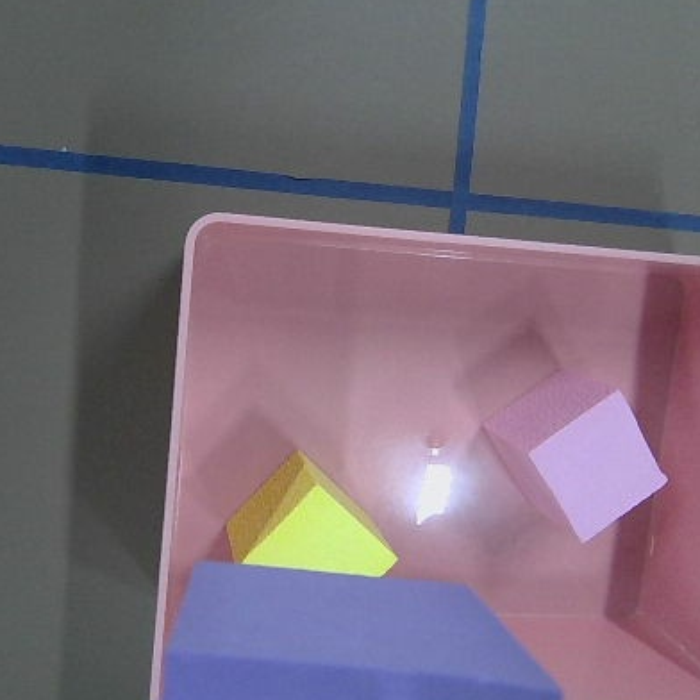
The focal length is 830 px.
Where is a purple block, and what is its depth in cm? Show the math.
Position in the image: (288, 659)
Edge pixels: (166, 656), (529, 656)
Size in the image = 529 - 166 = 363 px
Physical size ≈ 5.7 cm
Distance = focal length × physical size / size in the image = 830 × 5.7 / 363 = 13.0 cm
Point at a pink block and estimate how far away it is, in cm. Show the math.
Position in the image: (570, 441)
Edge pixels: (534, 389), (622, 515)
Size in the image = √((622 - 534)² + (515 - 389)²) = 154 px
Physical size ≈ 8.5 cm
Distance = focal length × physical size / size in the image = 830 × 8.5 / 154 = 45.8 cm
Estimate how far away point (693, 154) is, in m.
0.50
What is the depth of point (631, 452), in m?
0.45
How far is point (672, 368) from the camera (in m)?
0.52
